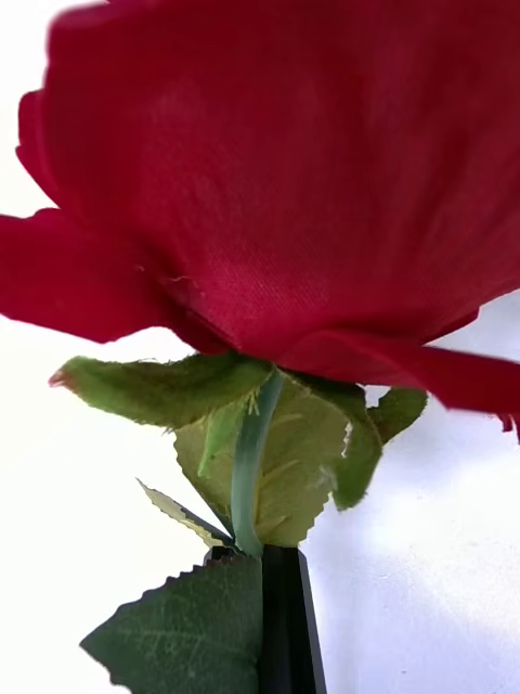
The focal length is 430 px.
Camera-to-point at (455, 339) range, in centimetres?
14.3 cm.
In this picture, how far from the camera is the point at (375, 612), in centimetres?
15.3 cm.
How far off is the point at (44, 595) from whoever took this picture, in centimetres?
17.5 cm.
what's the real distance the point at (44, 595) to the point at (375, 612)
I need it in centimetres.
13.4 cm.
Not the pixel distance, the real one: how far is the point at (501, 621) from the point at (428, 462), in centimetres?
6.1 cm.
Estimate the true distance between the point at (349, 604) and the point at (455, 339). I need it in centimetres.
10.3 cm.
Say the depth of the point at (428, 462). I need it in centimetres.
14.7 cm.
